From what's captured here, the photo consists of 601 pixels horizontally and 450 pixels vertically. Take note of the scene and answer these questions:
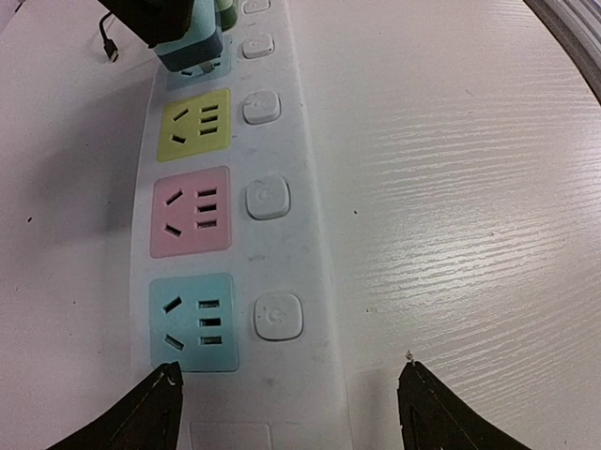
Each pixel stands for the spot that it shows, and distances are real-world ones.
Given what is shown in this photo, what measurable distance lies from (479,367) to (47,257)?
23.8cm

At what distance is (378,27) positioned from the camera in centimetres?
17.7

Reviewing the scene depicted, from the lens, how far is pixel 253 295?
10.3 cm

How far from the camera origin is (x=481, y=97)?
0.149 meters

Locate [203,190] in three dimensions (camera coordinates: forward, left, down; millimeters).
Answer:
(119, 34, -11)

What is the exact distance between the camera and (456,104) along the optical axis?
15.0 centimetres

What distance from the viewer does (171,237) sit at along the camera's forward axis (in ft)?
0.376

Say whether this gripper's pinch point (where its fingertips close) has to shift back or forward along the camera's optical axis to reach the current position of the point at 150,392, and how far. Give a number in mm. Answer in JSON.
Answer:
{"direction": "back", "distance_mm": 21}

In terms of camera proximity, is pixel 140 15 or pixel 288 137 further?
pixel 288 137

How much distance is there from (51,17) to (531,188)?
55.2 cm

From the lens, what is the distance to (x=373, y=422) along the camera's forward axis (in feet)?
0.354

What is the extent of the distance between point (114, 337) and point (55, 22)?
410 mm

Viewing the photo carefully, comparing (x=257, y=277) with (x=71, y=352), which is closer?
(x=257, y=277)

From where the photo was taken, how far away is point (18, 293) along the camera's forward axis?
15.3 cm

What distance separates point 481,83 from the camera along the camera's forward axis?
5.99 inches

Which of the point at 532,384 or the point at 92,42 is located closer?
the point at 532,384

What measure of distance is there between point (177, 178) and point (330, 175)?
0.224 feet

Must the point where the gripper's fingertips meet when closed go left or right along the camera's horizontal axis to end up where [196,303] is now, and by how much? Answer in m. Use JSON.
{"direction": "left", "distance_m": 0.032}

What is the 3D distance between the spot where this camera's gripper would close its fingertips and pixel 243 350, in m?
0.019

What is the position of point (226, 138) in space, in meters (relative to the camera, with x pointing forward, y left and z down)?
(0.126, 0.026, -0.033)

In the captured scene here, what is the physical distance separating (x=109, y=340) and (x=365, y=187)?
5.76 inches

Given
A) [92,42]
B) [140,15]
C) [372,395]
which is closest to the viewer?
[140,15]

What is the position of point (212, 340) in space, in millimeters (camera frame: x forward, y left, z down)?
(101, 27, 41)

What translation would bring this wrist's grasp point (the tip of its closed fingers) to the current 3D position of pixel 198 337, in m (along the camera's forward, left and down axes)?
(0.008, 0.031, -0.012)

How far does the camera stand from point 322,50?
0.175 metres

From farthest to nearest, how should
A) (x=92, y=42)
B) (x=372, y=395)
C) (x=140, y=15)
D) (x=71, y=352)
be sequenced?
(x=92, y=42), (x=71, y=352), (x=372, y=395), (x=140, y=15)

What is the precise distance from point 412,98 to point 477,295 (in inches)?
4.12
